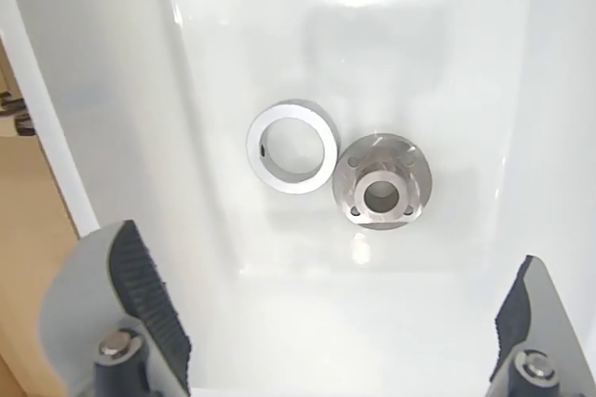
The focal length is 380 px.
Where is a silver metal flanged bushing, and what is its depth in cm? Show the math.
Pixel: (383, 175)
Opposite edges: (332, 181), (431, 181)
Apparent size = 431 - 332 = 99 px
Real size: about 5.5 cm
Distance = focal length * real size / apparent size = 380 * 5.5 / 99 = 21.1 cm
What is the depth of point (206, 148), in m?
0.226
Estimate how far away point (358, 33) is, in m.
0.186
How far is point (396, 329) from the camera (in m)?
0.274
